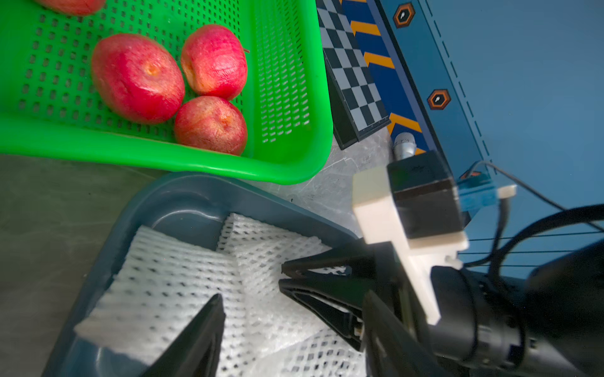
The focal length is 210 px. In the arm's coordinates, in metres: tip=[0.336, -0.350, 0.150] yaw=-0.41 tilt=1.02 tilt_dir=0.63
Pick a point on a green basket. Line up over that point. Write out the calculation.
Green basket: at (287, 98)
Where the gripper would land: (204, 287)
Gap right in the picture ≈ 0.047 m
Gap up in the picture ≈ 0.183 m
Picture right, in the arm's axes = (cos(yaw), sin(yaw)) = (cos(-0.41), sin(-0.41)) = (0.917, -0.399)
Picture up, in the arm's axes = (-sin(yaw), cos(yaw)) = (0.399, 0.917)
Move = gap right * picture right + gap up * picture up = 0.047 * (0.917, -0.399) + 0.183 * (0.399, 0.917) = (0.116, 0.149) m
New position = tip + move = (0.336, -0.350) + (0.116, 0.149) = (0.452, -0.201) m
Distance to move = sqrt(0.116^2 + 0.149^2) = 0.189 m
Already lined up (within 0.02 m)? 0.189 >= 0.02, so no
